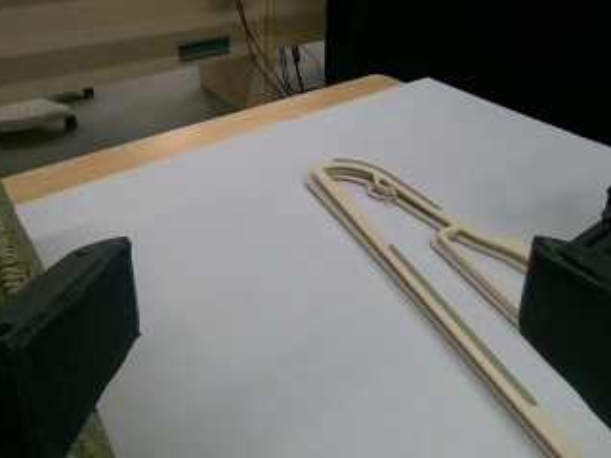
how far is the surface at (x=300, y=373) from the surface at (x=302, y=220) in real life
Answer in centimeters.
That's roughly 15.8 centimeters.
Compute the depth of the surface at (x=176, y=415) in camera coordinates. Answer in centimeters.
Looks like 23.8 centimeters.
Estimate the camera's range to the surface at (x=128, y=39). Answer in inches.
Approximately 52.2 inches.
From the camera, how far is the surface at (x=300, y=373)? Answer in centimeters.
I'd estimate 26.6 centimeters.
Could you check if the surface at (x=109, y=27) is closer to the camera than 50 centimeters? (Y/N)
N
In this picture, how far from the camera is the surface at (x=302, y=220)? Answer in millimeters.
The camera is 388 millimeters from the surface at (x=302, y=220).
